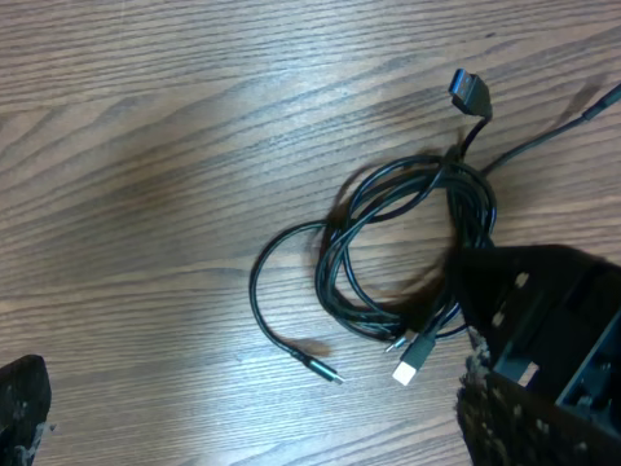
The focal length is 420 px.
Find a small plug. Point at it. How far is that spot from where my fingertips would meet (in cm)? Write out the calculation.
Where the fingertips would meet: at (255, 382), depth ≈ 9.5 cm
Small plug: at (421, 347), depth ≈ 31.4 cm
Forward = object depth − fingertip depth = 31.4 − 9.5 = 21.9 cm
Right of the fingertips ≈ 12.1 cm
Down from the fingertips ≈ 5.1 cm
Straight-line distance = √(forward² + right² + down²) = √(21.9² + 12.1² + 5.1²) = 25.5 cm
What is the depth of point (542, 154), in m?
0.30
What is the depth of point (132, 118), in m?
0.28
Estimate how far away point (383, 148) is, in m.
0.29
